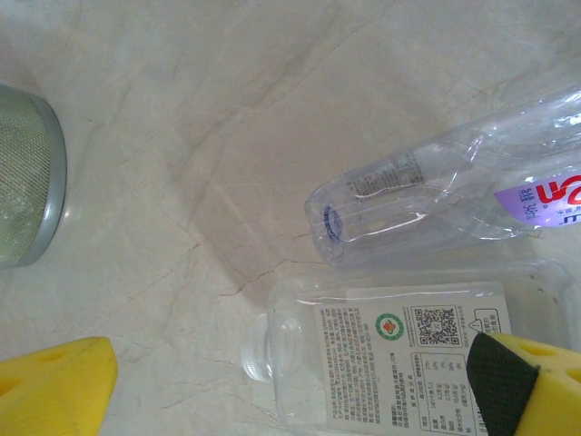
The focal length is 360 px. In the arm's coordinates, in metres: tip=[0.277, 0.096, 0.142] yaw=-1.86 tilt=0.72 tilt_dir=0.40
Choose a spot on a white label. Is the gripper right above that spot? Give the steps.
White label: pixel (394, 351)
Going straight down, the gripper lands at: (378, 307)
Gap right in the picture ≈ 0.006 m
Gap up in the picture ≈ -0.020 m
Picture right, in the arm's axes = (cos(yaw), sin(yaw)) = (cos(-1.86), sin(-1.86)) = (-0.285, -0.958)
Picture up, in the arm's axes = (-sin(yaw), cos(yaw)) = (0.958, -0.285)
Move = gap right × picture right + gap up × picture up = 0.006 × (-0.285, -0.958) + (-0.020) × (0.958, -0.285) = (-0.021, 0.000) m
New position = tip + move = (0.277, 0.096) + (-0.021, 0.000) = (0.256, 0.096) m
Length of the move = √((-0.021)² + 0.000²) = 0.021 m
Lined up (within 0.02 m)? 0.021 ≥ 0.02, so no
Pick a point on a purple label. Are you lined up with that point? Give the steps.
Purple label: pixel (547, 202)
Going straight down, the gripper lands at: (378, 307)
Gap right in the picture ≈ 0.066 m
Gap up in the picture ≈ 0.044 m
Picture right, in the arm's axes = (cos(yaw), sin(yaw)) = (cos(-1.86), sin(-1.86)) = (-0.285, -0.958)
Picture up, in the arm's axes = (-sin(yaw), cos(yaw)) = (0.958, -0.285)
Move = gap right × picture right + gap up × picture up = 0.066 × (-0.285, -0.958) + 0.044 × (0.958, -0.285) = (0.023, -0.076) m
New position = tip + move = (0.277, 0.096) + (0.023, -0.076) = (0.300, 0.020) m
Length of the move = √(0.023² + (-0.076)²) = 0.079 m
Lined up (within 0.02 m)? 0.079 ≥ 0.02, so no
